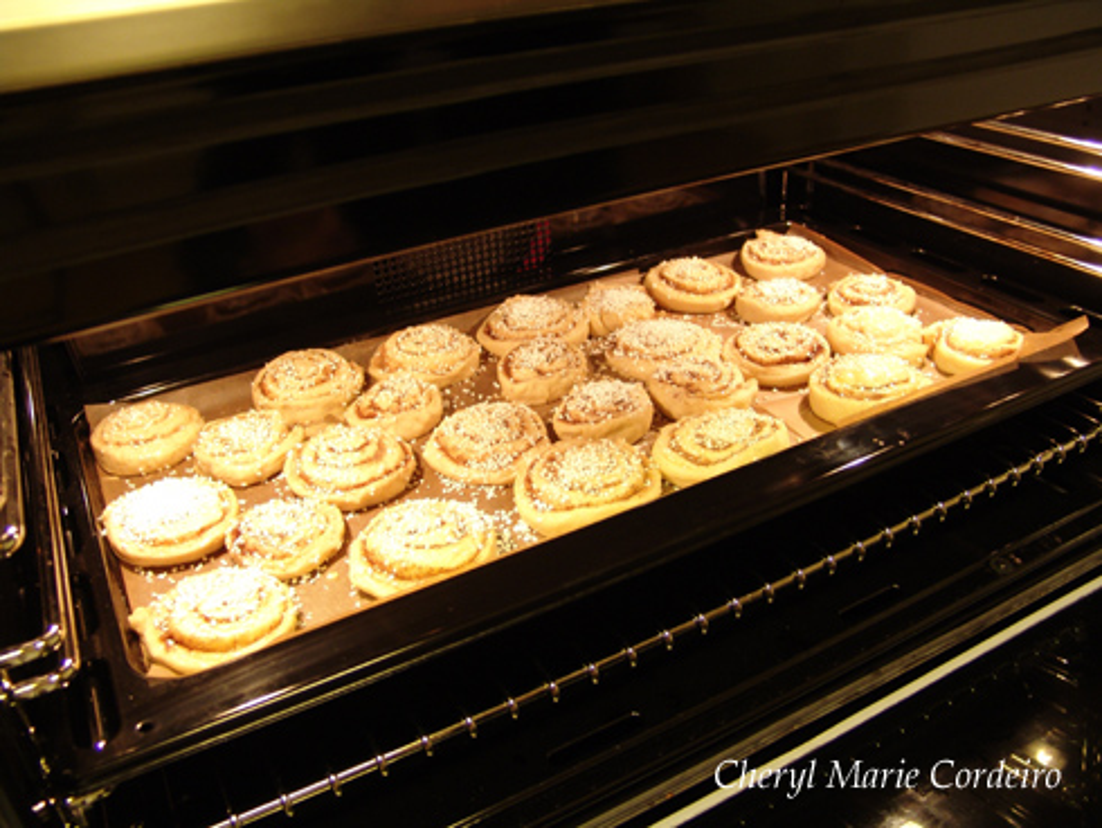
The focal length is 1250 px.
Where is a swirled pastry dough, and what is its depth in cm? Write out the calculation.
Position in the image: (214, 619)
Edge pixels: (140, 637), (293, 599)
Size in the image = √((293 − 140)² + (637 − 599)²) = 158 px
True size ≈ 7.3 cm
Depth = focal length × true size / size in the image = 1250 × 7.3 / 158 = 57.8 cm
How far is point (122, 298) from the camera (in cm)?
41.7
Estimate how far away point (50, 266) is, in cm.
40.4
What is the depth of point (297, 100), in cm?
42.2
